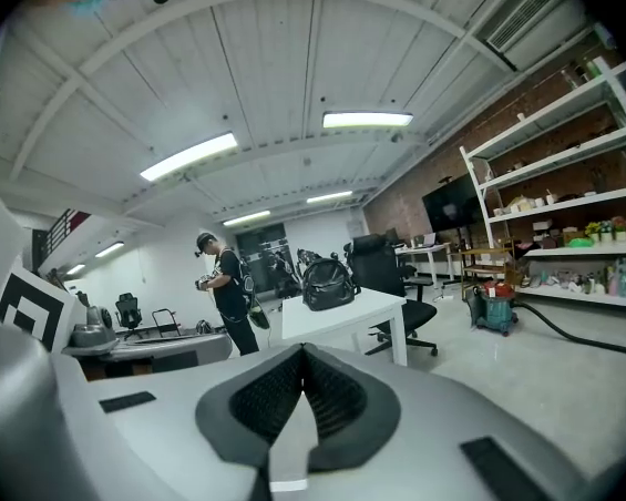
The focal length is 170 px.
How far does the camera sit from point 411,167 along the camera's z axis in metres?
3.36

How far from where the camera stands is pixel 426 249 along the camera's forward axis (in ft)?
8.88

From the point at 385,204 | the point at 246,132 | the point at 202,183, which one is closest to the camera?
the point at 246,132

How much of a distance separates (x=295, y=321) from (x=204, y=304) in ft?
10.99

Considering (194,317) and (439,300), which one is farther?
(194,317)

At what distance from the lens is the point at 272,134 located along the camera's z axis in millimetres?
2091

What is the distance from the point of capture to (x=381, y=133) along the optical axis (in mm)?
2498

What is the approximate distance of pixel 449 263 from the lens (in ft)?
8.93

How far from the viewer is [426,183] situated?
10.118ft

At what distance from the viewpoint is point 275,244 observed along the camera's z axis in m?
5.28

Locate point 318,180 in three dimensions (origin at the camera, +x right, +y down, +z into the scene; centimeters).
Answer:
(14.3, -171.3, 395.3)

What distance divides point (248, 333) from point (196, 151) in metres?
1.97

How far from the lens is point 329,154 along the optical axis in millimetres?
2967

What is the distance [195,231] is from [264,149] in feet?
7.78

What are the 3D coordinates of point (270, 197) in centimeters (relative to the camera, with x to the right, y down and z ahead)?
(-108.7, -138.6, 423.3)

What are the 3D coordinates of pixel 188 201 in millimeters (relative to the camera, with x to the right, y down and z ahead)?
(-2544, -1065, 2933)

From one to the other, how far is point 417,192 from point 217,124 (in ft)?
12.80

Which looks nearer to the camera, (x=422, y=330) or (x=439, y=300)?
(x=422, y=330)

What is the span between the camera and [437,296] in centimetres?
227.5

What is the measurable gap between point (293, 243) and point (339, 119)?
3.92 metres

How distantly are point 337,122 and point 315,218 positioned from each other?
3769mm

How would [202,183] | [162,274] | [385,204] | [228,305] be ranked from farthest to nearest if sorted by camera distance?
[385,204] > [162,274] > [202,183] > [228,305]

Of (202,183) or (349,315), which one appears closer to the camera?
(349,315)
